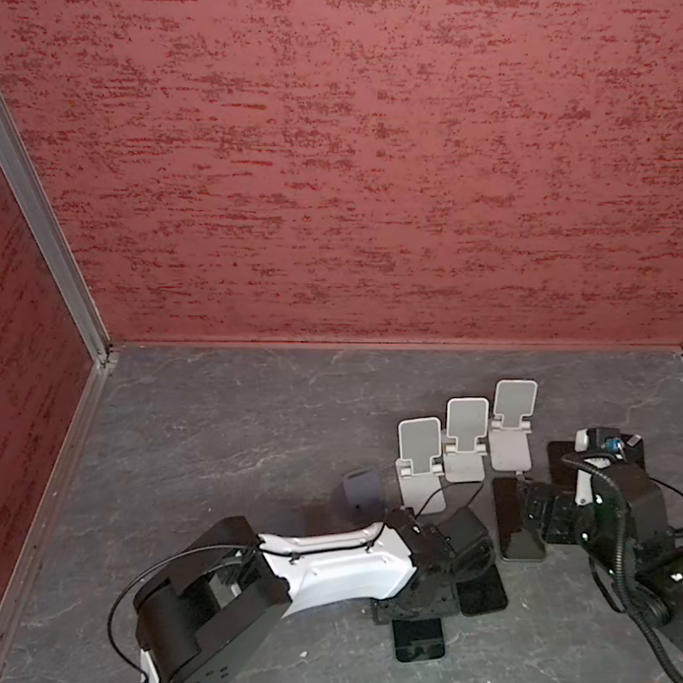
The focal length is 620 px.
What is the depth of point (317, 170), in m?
0.964
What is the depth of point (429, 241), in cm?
106.7
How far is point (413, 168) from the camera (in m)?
0.961
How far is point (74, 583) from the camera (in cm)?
93.0
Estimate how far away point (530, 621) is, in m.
0.895
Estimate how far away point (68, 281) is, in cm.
112.2
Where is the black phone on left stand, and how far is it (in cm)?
(505, 522), 98.0 cm
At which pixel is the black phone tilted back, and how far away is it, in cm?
(475, 600), 89.1 cm
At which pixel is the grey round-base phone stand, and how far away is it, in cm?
(362, 490), 95.5 cm
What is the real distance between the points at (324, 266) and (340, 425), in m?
0.284
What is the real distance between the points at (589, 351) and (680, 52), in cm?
54.0
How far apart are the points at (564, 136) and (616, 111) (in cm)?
7.5
